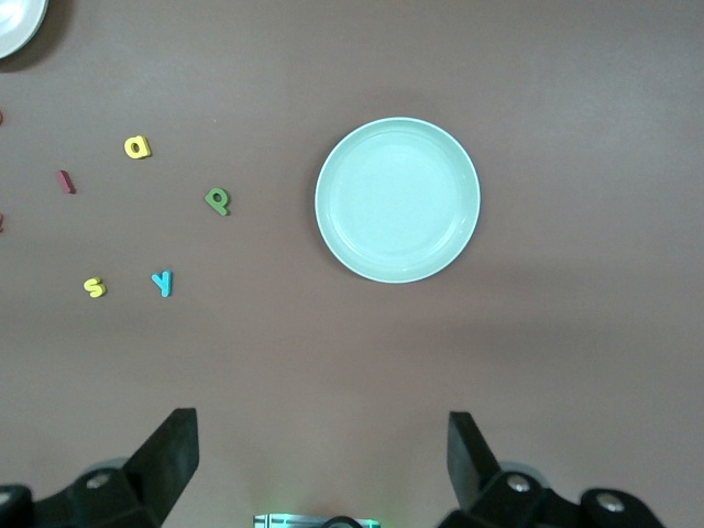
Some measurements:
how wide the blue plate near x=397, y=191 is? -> 19.7 centimeters
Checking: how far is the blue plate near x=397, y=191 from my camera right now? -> 52.8 centimeters
